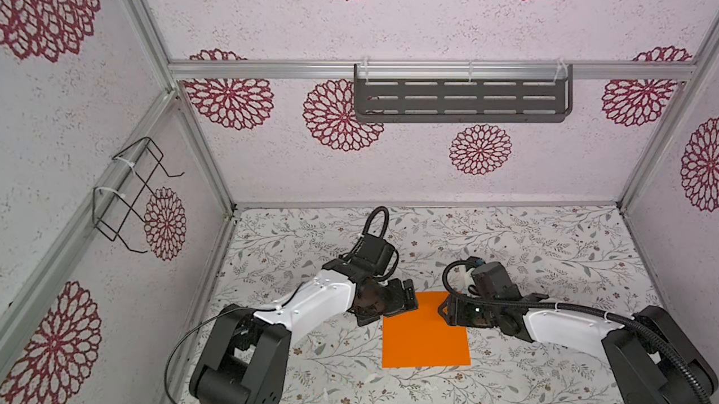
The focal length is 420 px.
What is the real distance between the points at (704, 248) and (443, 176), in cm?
66.6
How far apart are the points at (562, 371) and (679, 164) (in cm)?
60.3
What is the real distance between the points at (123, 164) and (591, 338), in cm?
86.6
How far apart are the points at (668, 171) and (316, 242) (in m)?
0.951
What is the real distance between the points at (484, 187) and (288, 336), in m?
0.888
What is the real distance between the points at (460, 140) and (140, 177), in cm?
74.4
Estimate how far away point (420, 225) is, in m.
1.196
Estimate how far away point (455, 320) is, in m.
0.846
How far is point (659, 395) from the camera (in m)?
0.478
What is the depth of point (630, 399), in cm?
51.4
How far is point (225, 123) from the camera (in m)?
1.065
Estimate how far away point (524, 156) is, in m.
1.170
